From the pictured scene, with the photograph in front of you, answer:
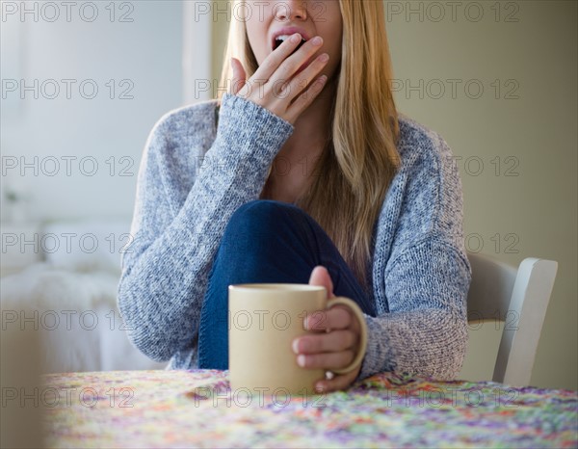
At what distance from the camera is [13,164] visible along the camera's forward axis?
4.09m

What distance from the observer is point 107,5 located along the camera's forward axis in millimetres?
3371

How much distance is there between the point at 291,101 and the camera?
1.14 meters

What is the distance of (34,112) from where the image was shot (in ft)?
13.1

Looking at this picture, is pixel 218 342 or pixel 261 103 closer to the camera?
pixel 218 342

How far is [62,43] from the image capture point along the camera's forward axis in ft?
12.4

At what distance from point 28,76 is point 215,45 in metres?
1.77

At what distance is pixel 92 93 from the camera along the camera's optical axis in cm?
382

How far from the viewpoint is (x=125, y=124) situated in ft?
12.4

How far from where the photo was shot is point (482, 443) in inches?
18.1

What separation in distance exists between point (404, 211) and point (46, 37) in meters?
3.17

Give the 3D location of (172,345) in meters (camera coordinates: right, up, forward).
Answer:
(-0.16, -0.17, 1.08)

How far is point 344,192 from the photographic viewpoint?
3.81 feet

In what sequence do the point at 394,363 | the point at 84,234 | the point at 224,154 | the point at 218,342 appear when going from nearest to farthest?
1. the point at 394,363
2. the point at 218,342
3. the point at 224,154
4. the point at 84,234

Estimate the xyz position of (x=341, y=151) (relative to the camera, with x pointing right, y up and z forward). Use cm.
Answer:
(8, 11, 117)

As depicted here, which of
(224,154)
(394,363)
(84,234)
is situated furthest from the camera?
(84,234)

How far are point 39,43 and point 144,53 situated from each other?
67 cm

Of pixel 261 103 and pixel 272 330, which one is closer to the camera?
pixel 272 330

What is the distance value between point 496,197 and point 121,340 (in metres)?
1.31

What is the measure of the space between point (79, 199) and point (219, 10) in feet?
5.79

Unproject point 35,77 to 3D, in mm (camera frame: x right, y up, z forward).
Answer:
(-1261, 730, 3930)

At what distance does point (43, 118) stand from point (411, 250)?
10.9 ft

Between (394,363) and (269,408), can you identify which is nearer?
(269,408)
